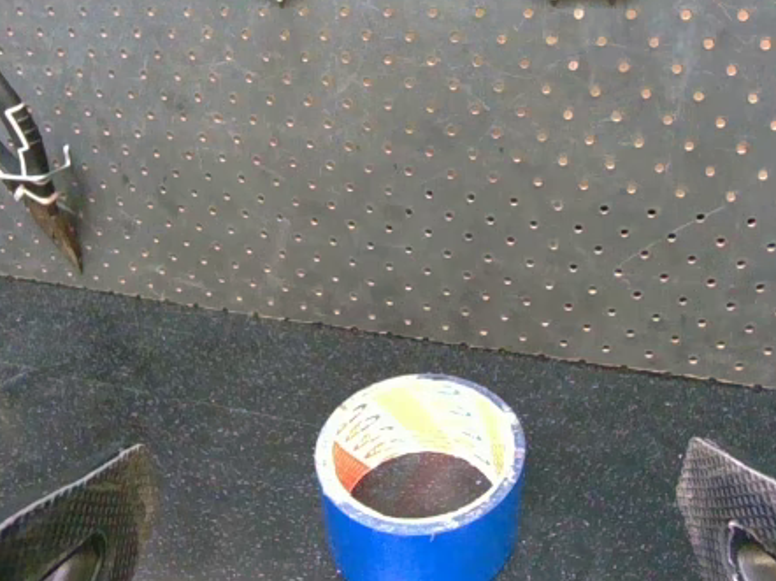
nearest to the jaws — the tape roll at x=422, y=416 or the pliers at x=20, y=169?

the tape roll

